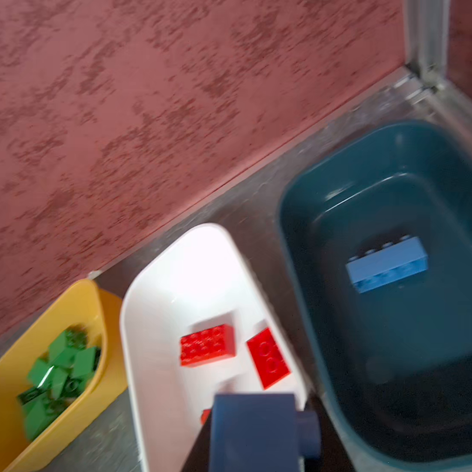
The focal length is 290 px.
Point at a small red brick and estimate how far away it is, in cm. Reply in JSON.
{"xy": [207, 345], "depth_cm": 32.0}
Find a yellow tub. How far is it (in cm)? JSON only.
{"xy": [4, 454], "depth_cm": 38.9}
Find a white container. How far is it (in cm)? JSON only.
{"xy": [195, 290], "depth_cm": 37.9}
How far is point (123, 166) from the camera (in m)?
0.397
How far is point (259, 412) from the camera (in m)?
0.067
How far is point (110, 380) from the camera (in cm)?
34.1
